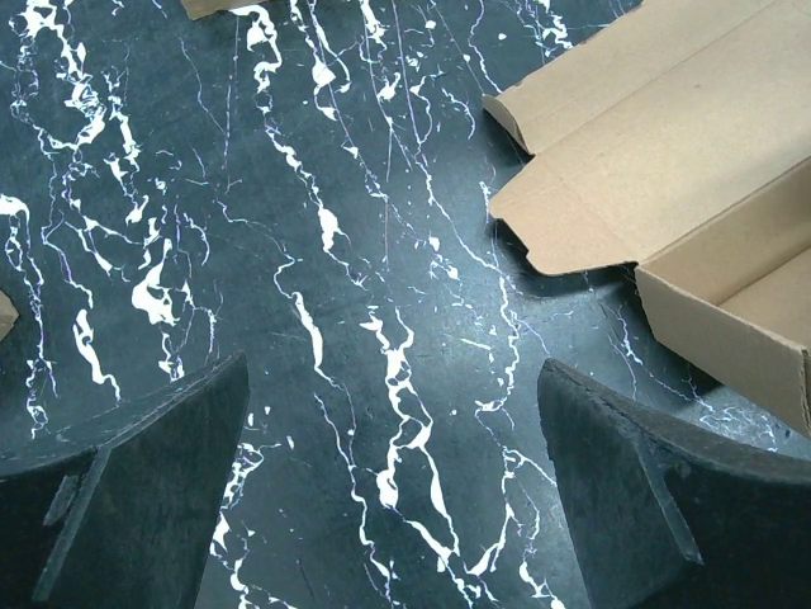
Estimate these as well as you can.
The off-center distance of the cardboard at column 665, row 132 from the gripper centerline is 15.3 centimeters to the right.
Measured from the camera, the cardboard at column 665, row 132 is 27.8 centimeters away.
